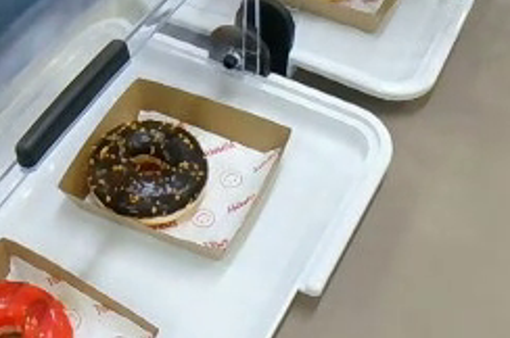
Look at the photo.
[request] narrower than 20 cm, the chocolate donut located at (x=147, y=167)?
[reply] yes
[request] What is the distance between the camera and the chocolate donut located at (x=147, y=167)? Give it in centimeters. Number only.
[reply] 57.3
[request] How far off is the chocolate donut located at (x=147, y=167) from the red donut located at (x=9, y=336)? Give it in centimeters. Number only.
[reply] 16.8
[request] depth of the red donut located at (x=9, y=336)
Give it in centimeters. Number only.
[reply] 49.4
